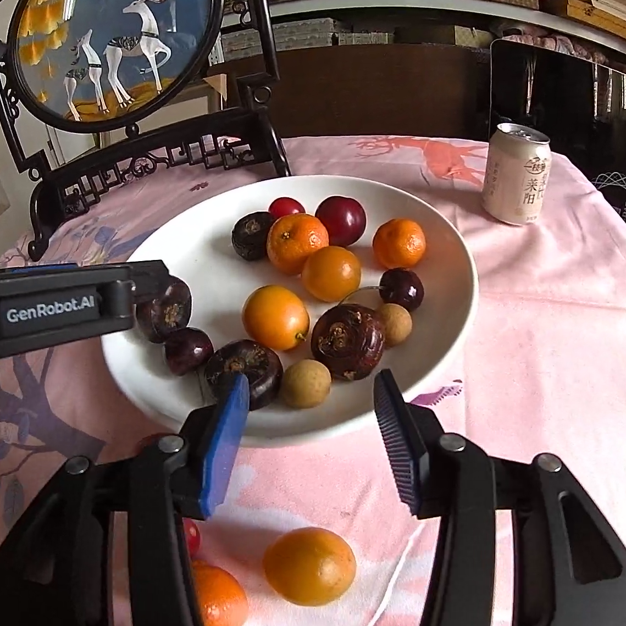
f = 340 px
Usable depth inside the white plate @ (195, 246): 30 mm
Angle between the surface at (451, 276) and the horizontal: 43°
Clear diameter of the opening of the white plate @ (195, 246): 240 mm
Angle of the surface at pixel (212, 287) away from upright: 89°
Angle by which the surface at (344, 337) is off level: 33°
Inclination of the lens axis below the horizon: 46°
